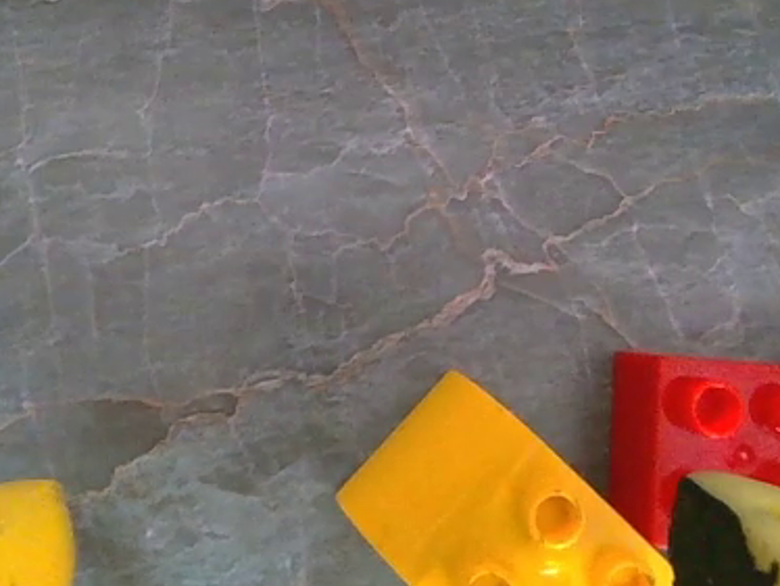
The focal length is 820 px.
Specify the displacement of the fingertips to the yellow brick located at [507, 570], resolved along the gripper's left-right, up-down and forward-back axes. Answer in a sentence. Go 2.4 cm right, 3.6 cm down and 2.4 cm forward.
